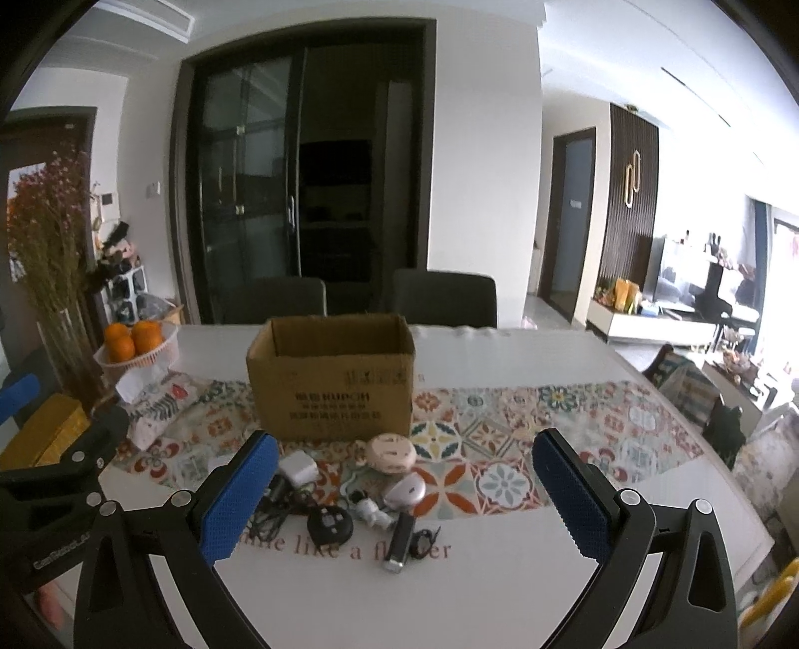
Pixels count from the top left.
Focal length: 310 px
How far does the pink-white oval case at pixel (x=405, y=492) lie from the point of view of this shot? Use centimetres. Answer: About 34.6 cm.
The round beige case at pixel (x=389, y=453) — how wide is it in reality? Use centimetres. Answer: Maybe 7.1 cm.
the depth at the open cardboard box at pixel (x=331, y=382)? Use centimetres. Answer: 40.2 cm, roughly.
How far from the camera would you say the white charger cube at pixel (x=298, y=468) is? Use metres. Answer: Depth: 0.367 m.
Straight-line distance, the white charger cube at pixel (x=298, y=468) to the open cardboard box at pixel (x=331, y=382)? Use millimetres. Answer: Around 126 mm, point to point.
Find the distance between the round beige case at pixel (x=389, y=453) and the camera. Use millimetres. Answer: Approximately 398 mm.
